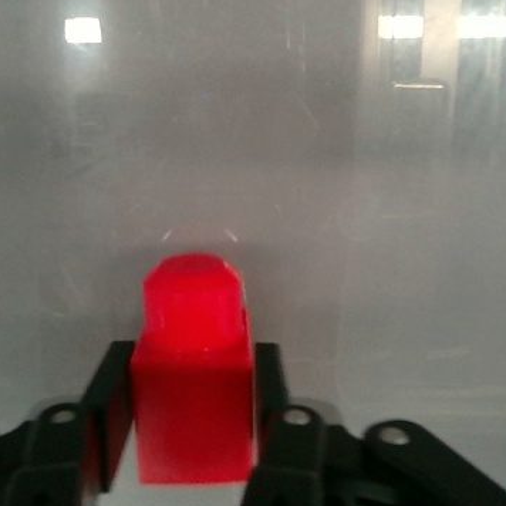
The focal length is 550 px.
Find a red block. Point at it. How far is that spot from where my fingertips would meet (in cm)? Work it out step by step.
Where the fingertips would meet: pixel (193, 396), depth ≈ 16.4 cm
Red block: pixel (192, 388), depth ≈ 14.2 cm
Ahead = object depth - fingertip depth = 14.2 - 16.4 = -2.2 cm
Right of the fingertips ≈ 0.1 cm
Down from the fingertips ≈ -1.1 cm
Distance = √(ahead² + right² + down²) = √((-2.2)² + 0.1² + (-1.1)²) = 2.5 cm
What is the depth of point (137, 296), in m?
0.17
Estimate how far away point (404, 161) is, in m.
0.16
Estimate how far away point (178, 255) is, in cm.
16.9
